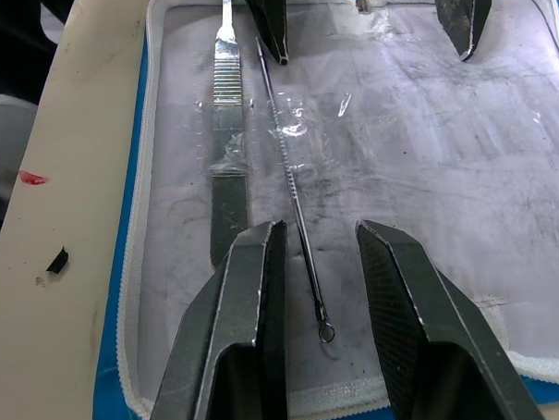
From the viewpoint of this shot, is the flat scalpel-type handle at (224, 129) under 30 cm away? yes
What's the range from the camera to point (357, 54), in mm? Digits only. 147
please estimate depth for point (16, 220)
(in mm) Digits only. 112
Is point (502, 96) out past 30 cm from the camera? no
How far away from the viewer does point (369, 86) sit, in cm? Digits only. 13.8
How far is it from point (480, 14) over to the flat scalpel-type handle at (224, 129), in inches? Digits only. 4.4
